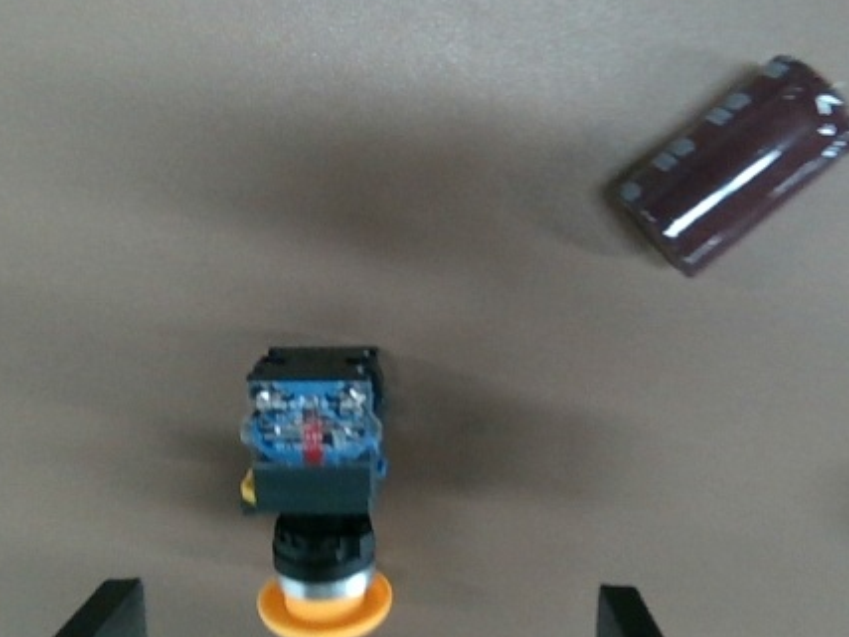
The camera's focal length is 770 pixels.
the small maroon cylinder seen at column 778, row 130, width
2.9 cm
